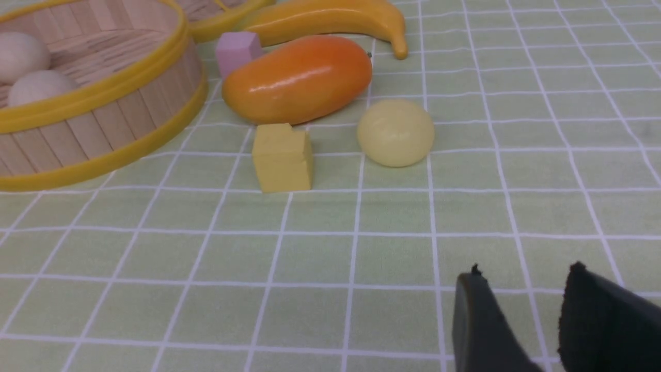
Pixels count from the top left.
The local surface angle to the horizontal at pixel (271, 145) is 1°.
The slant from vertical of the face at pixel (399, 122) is 65°.
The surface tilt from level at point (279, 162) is 90°.
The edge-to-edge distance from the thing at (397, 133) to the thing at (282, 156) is 3.5cm.
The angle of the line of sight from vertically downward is 48°.
